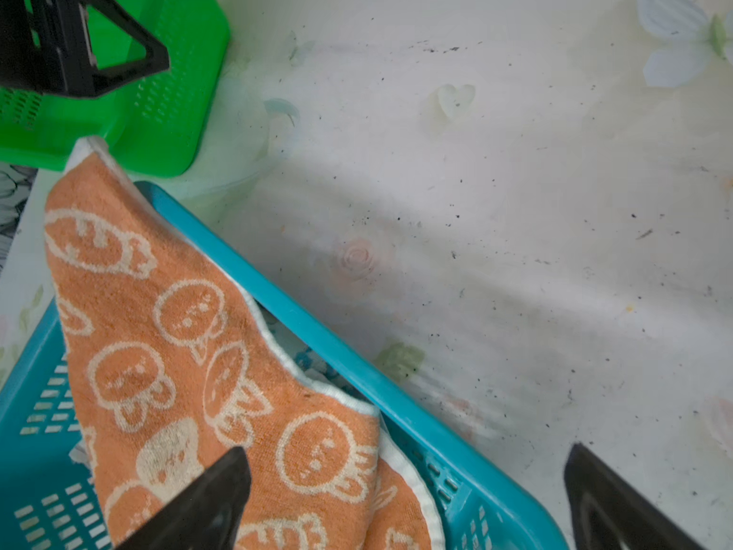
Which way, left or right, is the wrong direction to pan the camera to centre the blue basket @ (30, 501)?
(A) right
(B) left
A
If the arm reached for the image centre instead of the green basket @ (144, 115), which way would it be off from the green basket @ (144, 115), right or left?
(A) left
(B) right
B
